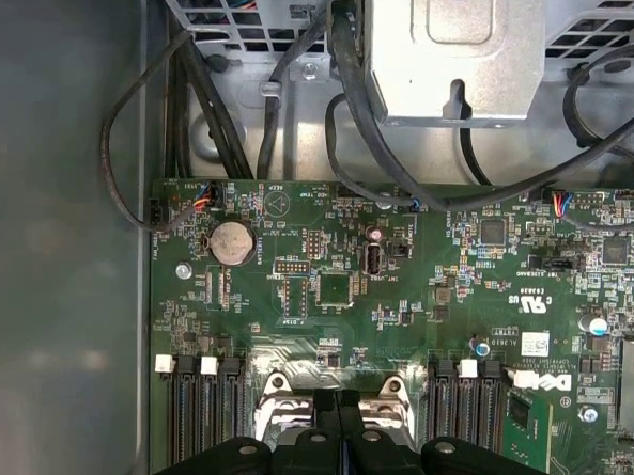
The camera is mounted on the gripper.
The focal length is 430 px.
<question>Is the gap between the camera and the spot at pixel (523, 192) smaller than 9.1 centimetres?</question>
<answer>No.</answer>
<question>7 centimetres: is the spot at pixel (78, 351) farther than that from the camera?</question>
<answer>Yes.</answer>
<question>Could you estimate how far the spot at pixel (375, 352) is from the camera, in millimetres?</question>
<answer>Around 202 millimetres.</answer>
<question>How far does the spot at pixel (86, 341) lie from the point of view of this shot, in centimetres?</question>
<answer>About 15.3 centimetres.</answer>
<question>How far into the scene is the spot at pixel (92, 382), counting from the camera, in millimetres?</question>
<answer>Its depth is about 158 millimetres.</answer>
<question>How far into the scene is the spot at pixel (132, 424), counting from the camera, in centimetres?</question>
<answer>19.2 centimetres or so.</answer>
